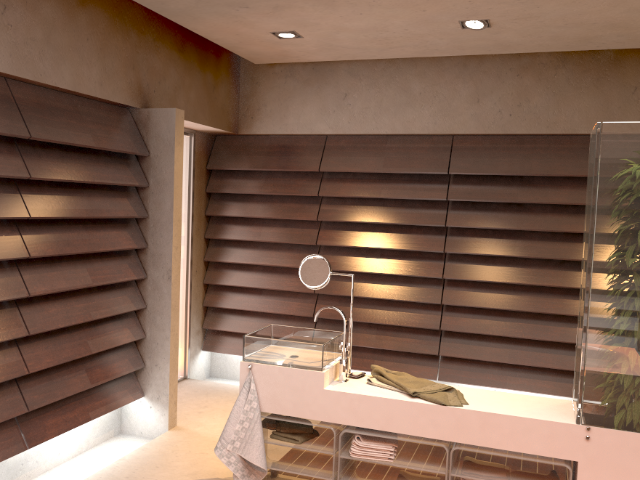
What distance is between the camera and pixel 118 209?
3.73 m

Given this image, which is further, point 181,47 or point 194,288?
point 194,288

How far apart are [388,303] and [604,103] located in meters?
2.04

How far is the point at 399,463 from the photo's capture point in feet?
9.35

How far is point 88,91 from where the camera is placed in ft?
11.5

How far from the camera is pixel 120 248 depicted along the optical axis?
147 inches

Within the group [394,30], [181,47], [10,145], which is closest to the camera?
[10,145]

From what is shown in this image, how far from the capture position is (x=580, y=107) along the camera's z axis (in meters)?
4.42

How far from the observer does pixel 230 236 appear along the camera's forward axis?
524 cm

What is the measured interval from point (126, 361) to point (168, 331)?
0.31 meters

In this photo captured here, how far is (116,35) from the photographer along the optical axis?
3.72m

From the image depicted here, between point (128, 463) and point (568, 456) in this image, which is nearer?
point (568, 456)

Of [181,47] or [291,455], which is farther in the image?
[181,47]

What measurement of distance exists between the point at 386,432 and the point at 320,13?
224 cm

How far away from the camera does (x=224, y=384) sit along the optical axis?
16.7 feet

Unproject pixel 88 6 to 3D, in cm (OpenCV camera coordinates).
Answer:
(-125, -126, 349)

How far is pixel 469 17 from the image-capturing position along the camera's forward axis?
3.54 metres

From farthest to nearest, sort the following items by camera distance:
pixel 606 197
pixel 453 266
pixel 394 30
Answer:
pixel 453 266
pixel 394 30
pixel 606 197

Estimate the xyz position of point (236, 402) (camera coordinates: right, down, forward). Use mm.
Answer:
(-393, 766, 3012)

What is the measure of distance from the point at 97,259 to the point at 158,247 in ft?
1.39

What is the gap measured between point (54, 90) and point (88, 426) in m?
1.95

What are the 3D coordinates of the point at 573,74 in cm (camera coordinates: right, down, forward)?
(172, -113, 443)

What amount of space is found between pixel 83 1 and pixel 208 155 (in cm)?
199
